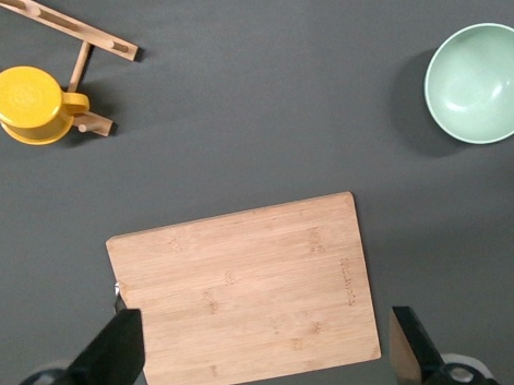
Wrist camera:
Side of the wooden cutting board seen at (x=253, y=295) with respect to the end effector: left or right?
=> Going by the photo, left.
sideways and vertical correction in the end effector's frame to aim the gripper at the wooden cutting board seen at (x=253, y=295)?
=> It's 45mm to the left and 134mm down in the gripper's frame.
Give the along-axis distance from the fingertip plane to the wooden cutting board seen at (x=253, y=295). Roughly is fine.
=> Close to 392mm.
